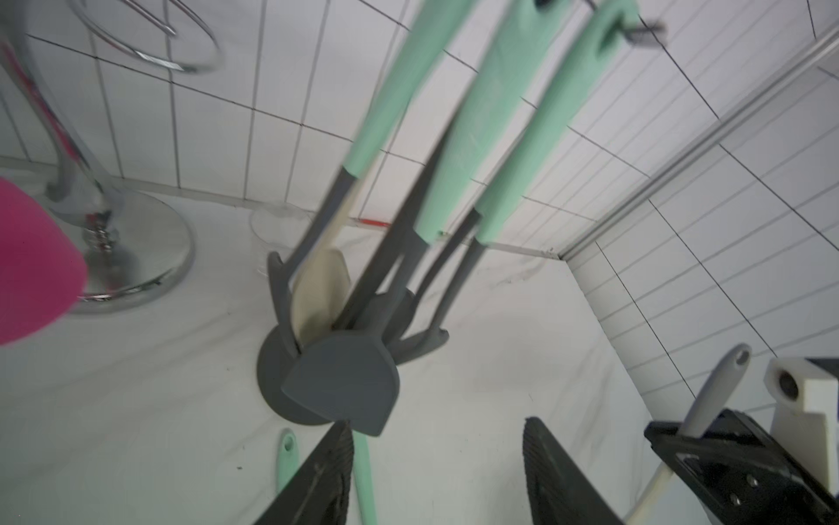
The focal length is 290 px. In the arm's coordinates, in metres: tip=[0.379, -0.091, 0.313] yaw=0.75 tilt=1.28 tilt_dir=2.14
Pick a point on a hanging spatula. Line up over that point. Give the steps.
Hanging spatula: pixel (345, 386)
Going straight down, the gripper lands at: (276, 518)
Error right in the image ≈ 0.009 m
Error up in the image ≈ 0.071 m
Image right, in the arm's axes = (cos(yaw), sin(yaw)) = (cos(0.75), sin(0.75)) = (0.732, 0.682)
Image up, in the arm's axes = (-sin(yaw), cos(yaw)) = (-0.682, 0.732)
Move = error right × image right + error up × image up = 0.009 × (0.732, 0.682) + 0.071 × (-0.682, 0.732) = (-0.042, 0.058) m
Target = tip + move = (0.379, -0.091) + (-0.042, 0.058) = (0.337, -0.033) m
Length of the move = √((-0.042)² + 0.058²) = 0.072 m
Already lined up (within 0.02 m)? 0.072 ≥ 0.02, so no
